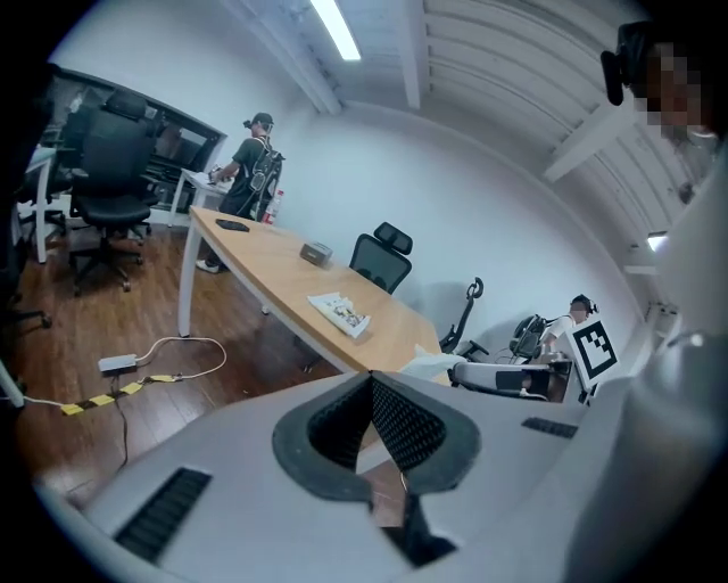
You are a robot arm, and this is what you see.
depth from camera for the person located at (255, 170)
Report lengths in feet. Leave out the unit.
4
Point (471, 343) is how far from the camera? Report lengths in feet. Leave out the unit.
5
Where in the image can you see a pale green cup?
Not in frame
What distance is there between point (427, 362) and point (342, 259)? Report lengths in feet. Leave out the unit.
6
